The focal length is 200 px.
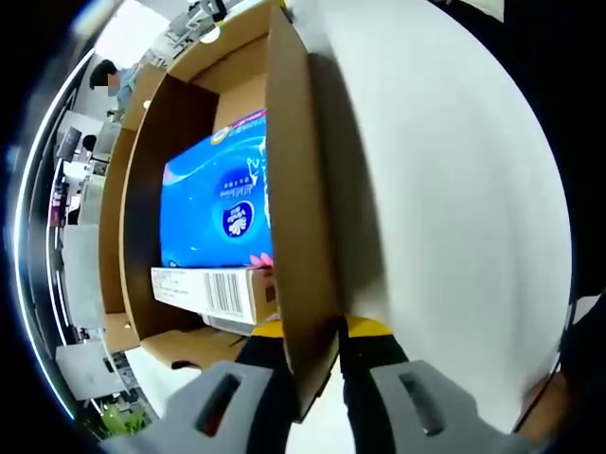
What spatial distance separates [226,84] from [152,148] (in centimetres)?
12.9

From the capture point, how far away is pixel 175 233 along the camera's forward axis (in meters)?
0.12

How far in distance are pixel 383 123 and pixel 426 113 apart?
41mm

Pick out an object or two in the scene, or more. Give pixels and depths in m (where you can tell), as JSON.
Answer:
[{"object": "blue soft tissue pack", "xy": [216, 203], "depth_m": 0.106}, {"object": "barcode", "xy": [213, 291], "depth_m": 0.097}, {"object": "white table", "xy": [454, 189], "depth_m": 0.118}, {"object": "brown cardboard shoe box", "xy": [142, 189]}]

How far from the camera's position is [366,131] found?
142 mm

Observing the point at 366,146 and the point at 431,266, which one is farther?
the point at 366,146

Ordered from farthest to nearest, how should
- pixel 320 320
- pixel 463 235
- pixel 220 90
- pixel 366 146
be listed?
pixel 220 90 > pixel 366 146 > pixel 463 235 > pixel 320 320

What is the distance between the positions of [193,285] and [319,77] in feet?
0.70

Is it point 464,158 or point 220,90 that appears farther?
point 220,90

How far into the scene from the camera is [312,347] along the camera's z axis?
0.08m

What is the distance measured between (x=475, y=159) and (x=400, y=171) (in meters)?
0.07

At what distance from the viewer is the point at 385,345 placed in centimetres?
7.3

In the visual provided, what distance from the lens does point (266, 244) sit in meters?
0.10

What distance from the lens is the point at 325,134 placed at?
153 mm

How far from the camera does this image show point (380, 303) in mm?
130

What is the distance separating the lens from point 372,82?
14.2cm

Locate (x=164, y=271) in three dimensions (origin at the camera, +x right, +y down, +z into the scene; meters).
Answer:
(-0.114, 0.032, 0.117)

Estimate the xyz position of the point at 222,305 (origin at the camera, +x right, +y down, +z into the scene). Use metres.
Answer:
(-0.051, 0.041, 0.095)
